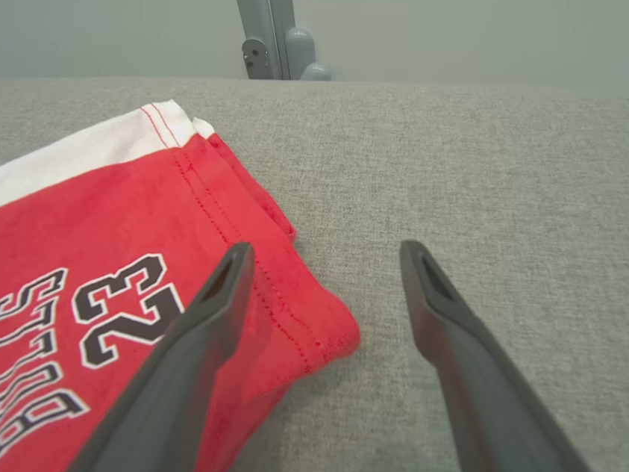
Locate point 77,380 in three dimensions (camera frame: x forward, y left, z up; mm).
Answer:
(105, 68, -41)

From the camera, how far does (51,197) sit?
0.149 meters

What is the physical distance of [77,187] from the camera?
15.3cm

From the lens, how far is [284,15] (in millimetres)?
471

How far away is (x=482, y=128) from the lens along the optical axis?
18.8 cm

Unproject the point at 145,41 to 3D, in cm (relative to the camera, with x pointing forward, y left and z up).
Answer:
(51.3, 24.3, 27.9)

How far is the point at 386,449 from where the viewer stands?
0.109 metres

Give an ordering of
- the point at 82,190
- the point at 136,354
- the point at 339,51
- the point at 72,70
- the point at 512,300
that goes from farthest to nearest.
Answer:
the point at 72,70
the point at 339,51
the point at 82,190
the point at 512,300
the point at 136,354

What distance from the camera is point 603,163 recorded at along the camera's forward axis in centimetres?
16.9

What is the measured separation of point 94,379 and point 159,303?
0.089 ft

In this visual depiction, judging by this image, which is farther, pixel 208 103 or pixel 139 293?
pixel 208 103

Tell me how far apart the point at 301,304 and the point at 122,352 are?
2.18 inches

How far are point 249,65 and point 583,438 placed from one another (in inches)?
21.42

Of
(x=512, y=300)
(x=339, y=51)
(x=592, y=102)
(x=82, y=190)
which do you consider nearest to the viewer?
(x=512, y=300)

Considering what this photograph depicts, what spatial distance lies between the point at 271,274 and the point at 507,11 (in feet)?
1.577

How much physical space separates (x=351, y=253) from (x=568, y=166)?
4.43 inches

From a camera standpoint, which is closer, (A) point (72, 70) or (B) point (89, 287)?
(B) point (89, 287)

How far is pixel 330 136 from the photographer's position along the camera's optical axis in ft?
0.625

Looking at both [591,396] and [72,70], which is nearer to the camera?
[591,396]

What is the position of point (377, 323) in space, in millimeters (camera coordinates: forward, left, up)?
(129, -22, -30)

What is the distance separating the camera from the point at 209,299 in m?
0.085

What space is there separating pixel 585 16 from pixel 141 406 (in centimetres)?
57.7

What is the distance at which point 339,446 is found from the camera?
0.359 feet
